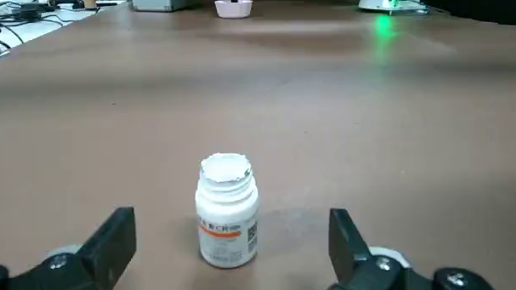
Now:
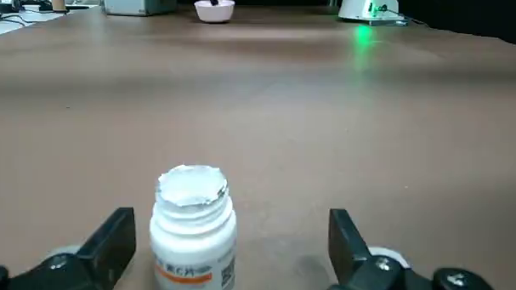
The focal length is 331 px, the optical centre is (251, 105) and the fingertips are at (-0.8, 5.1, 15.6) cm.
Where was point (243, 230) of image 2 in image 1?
[263, 204]
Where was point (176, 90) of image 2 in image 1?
[201, 86]
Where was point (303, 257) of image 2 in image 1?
[313, 226]
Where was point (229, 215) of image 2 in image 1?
[253, 190]
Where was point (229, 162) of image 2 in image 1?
[251, 153]
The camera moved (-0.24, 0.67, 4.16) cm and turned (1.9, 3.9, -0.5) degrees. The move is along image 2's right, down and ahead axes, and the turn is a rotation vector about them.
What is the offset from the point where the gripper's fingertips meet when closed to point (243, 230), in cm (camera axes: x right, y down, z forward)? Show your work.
Same point in image 1: (263, 204)
Lens distortion: small
Without the rotation = (263, 204) rotated by (-1.9, -3.9, 0.5) degrees = (240, 216)
Disparity in y = 216 - 230 = -14 px
Pixels from centre = 216 - 105 = 111 px
Depth = (focal length · move down - pixels from centre · move ahead) / disparity = (331 · 0.67 - 111 · 4.16) / (-14) = (221.77 - 461.76) / (-14) = -239.99 / (-14) = 17.1 cm
Right of the camera = (x - centre x) · depth / focal length = (243 - 251) · 17.1 / 331 = -0.4 cm
Down from the camera = (y - centre y) · depth / focal length = (230 - 105) · 17.1 / 331 = 6.5 cm
From the fingertips = (right, down, depth) - fingertips = (-0.4, 6.5, 17.1) - (-0.8, 5.1, 15.6) = (0.4, 1.4, 1.5) cm
Between the fingers? maybe
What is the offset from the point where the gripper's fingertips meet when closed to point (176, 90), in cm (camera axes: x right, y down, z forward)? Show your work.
Same point in image 1: (201, 86)
Lens distortion: small
Without the rotation = (201, 86) rotated by (-1.9, -3.9, 0.5) degrees = (178, 96)
Disparity in y = 96 - 90 = 6 px, too small to triangulate
Depth by eye ≈ 39.4 cm
Right of the camera = (x - centre x) · depth / focal length = (176 - 251) · 39.4 / 331 = -8.9 cm
Down from the camera = (y - centre y) · depth / focal length = (90 - 105) · 39.4 / 331 = -1.8 cm
From the fingertips = (right, down, depth) - fingertips = (-8.9, -1.8, 39.4) - (-0.8, 5.1, 15.6) = (-8.1, -6.9, 23.8) cm
Between the fingers? no
